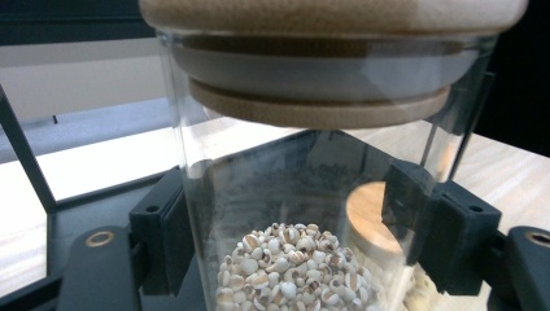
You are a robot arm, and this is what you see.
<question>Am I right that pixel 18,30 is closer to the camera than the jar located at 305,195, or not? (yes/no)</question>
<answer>No.</answer>
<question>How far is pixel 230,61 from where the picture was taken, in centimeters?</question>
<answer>Approx. 4.6 cm.</answer>
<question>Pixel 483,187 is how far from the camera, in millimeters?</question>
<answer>Approx. 367 mm.</answer>
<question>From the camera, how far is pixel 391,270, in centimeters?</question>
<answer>Approx. 6.7 cm.</answer>
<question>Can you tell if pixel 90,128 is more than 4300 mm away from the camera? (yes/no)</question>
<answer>No.</answer>
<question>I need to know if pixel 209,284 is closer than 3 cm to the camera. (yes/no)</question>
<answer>No.</answer>
